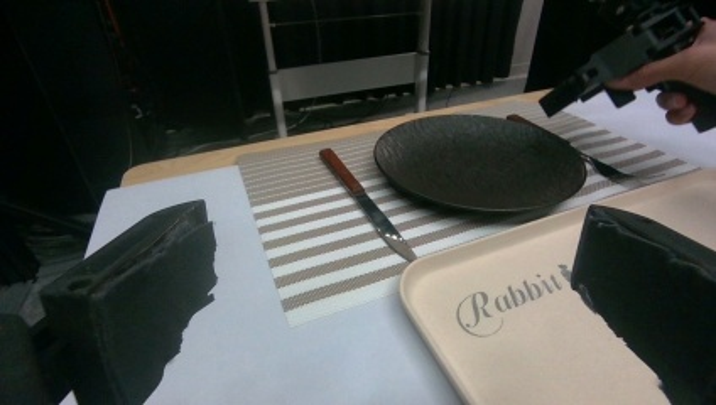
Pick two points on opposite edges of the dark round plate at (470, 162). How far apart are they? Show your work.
True size ≈ 20.1 cm
Opposite edges: (375, 157), (584, 168)
Size in the image = √((584 − 375)² + (168 − 157)²) = 209 px
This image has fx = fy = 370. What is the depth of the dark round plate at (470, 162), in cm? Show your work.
Distance from the camera = focal length × true size / size in the image = 370 × 20.1 / 209 = 35.6 cm
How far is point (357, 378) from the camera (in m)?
0.207
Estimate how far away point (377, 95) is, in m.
2.399
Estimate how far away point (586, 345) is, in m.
0.217
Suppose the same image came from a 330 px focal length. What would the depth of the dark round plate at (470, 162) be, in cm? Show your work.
Distance from the camera = focal length × true size / size in the image = 330 × 20.1 / 209 = 31.7 cm
